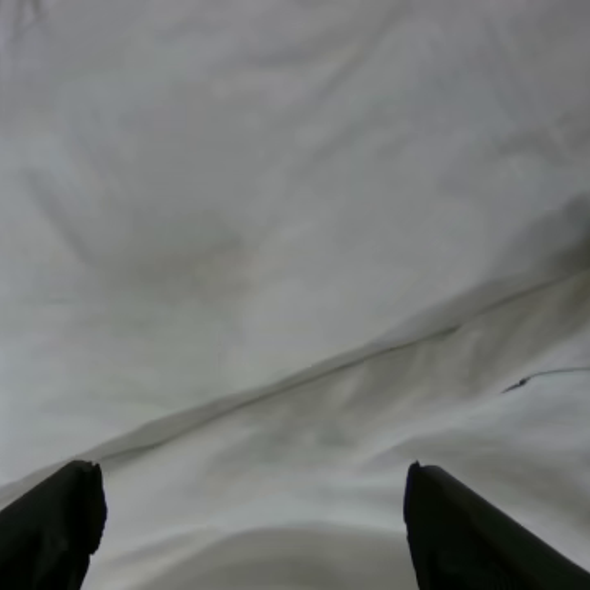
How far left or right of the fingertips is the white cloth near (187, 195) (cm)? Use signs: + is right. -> -2.5
